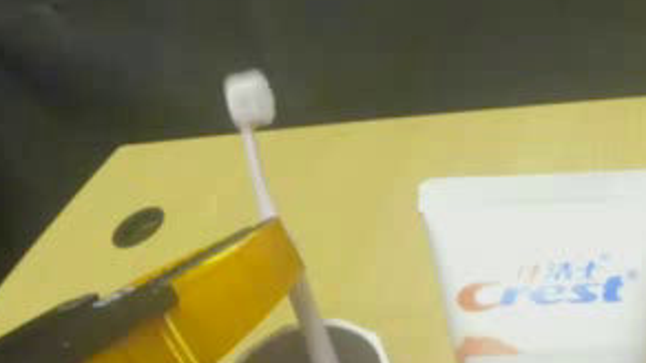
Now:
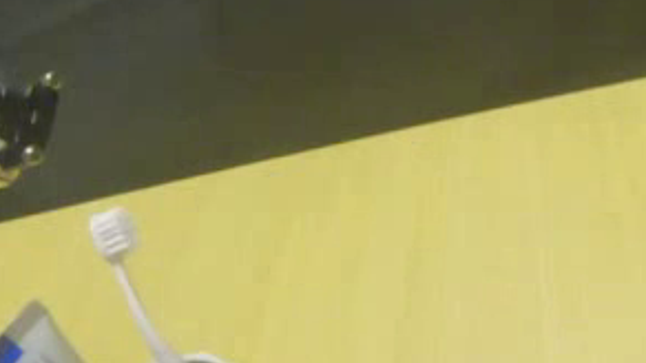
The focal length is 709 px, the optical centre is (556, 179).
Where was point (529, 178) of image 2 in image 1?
out of view
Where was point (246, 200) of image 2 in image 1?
[568, 141]
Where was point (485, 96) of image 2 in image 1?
out of view
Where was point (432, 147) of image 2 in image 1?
out of view
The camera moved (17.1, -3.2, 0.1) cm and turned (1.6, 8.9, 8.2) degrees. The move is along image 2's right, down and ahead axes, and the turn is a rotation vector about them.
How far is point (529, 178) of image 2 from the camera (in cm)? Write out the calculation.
Same point in image 1: out of view, so can't triangulate
Depth by eye ~ 48.1 cm
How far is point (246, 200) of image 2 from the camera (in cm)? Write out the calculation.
Same point in image 1: (568, 141)
Lens distortion: too large to triangulate
Depth by eye ~ 53.1 cm
